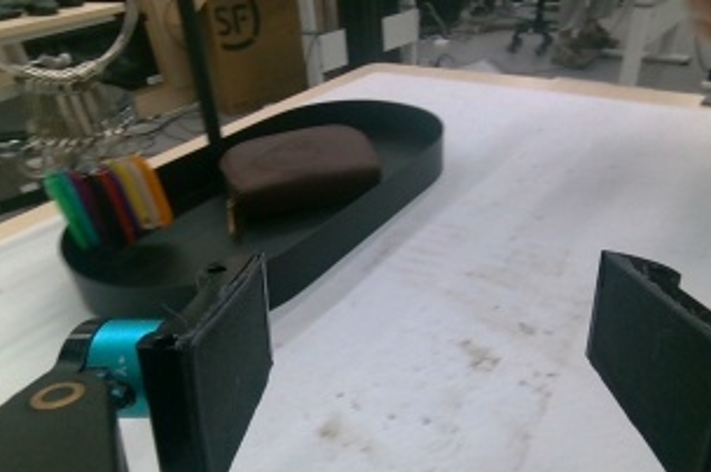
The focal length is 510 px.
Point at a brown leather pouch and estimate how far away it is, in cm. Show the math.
Pixel: (298, 169)
Endpoints: (229, 191), (373, 149)
Apparent size = √((373 - 229)² + (191 - 149)²) = 150 px
Real size ≈ 10.7 cm
Depth = focal length × real size / apparent size = 510 × 10.7 / 150 = 36.4 cm
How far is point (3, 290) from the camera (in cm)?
29.4
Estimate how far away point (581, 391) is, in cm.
21.2
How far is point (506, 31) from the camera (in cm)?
361.2
